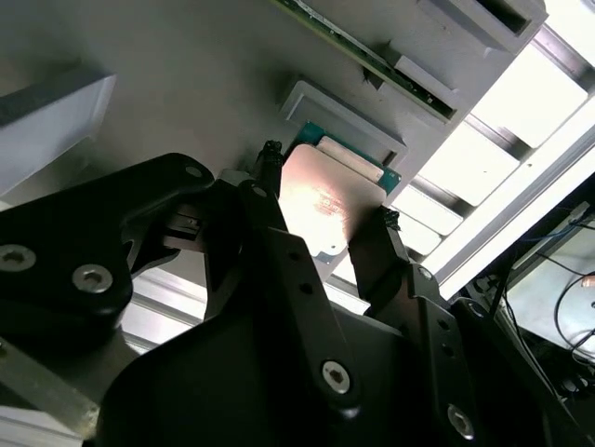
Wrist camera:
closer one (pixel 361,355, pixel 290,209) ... pixel 361,355
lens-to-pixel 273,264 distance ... 8 cm
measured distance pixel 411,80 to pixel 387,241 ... 6 cm
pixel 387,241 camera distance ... 14 cm
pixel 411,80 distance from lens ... 14 cm
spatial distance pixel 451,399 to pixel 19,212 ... 9 cm
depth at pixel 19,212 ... 7 cm
